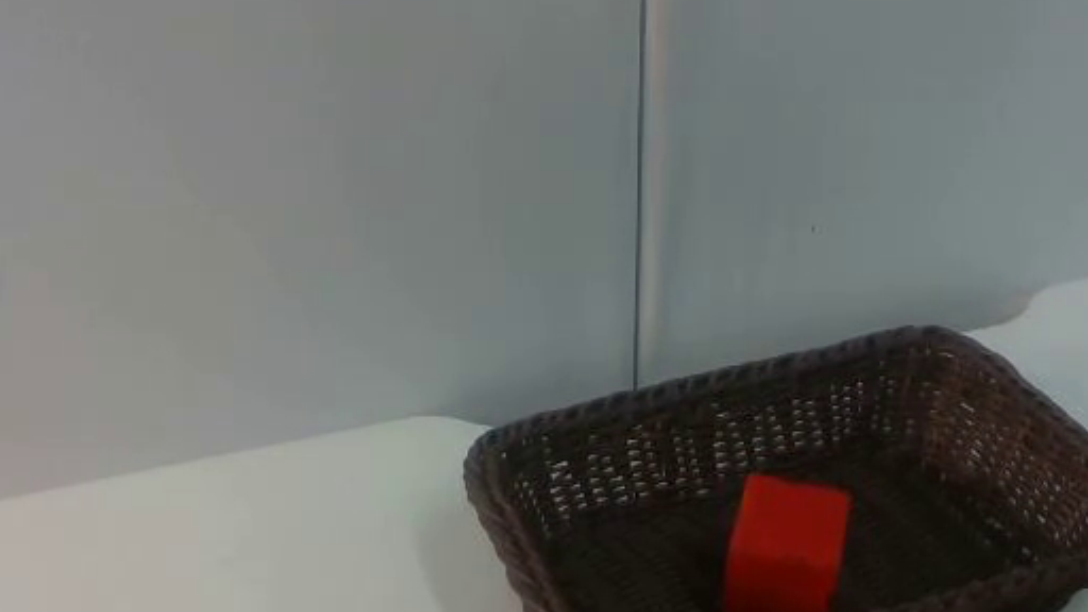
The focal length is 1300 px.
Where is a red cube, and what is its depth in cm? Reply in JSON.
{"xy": [785, 553], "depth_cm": 56.4}
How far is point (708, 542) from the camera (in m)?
0.644
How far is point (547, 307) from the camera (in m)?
0.724
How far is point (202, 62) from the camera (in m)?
0.572
